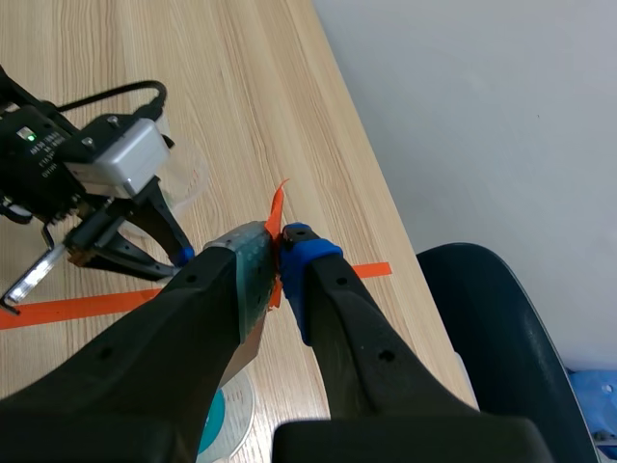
Query: Pixel [436, 343] to pixel [254, 204], how far?
A. 32.9 cm
B. 135.6 cm
C. 66.8 cm
Result: A
Query: how far away is pixel [183, 90] from pixel [351, 251]
A. 22.4 cm
B. 33.4 cm
Result: B
Query: I want to know how far pixel [183, 90] is from the camera.
A. 53.7 cm
B. 22.6 cm
C. 34.8 cm
D. 82.7 cm
Result: A
Query: Could you estimate how far pixel [254, 204] is from the camera?
A. 50.7 cm
B. 24.5 cm
C. 105.1 cm
D. 11.8 cm
Result: A
Query: Measure the straight-line distance from pixel [349, 44] to pixel [389, 99].
A. 32.5 cm
B. 17.0 cm
Result: B
Query: How far does pixel [351, 251] lie from the point of view of this shot?
A. 29.2 cm
B. 8.2 cm
C. 15.5 cm
D. 54.9 cm
Result: D
Query: what is distance of pixel [436, 343] to the camera
A. 87.2 cm
B. 54.7 cm
Result: B
Query: Where along the depth axis is pixel [349, 44], counting from the camera?
A. 88.4 cm
B. 131.9 cm
Result: A
